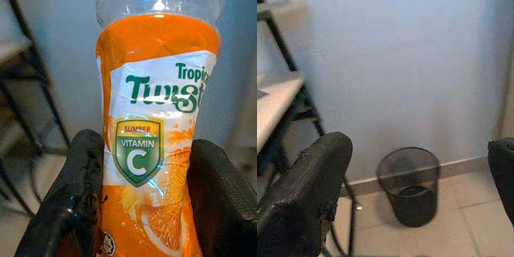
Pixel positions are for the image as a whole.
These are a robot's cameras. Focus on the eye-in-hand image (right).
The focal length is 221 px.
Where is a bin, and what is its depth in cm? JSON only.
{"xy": [408, 184], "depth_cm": 102.5}
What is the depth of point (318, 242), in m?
0.069
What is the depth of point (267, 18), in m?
0.552
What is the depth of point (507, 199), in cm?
8.4
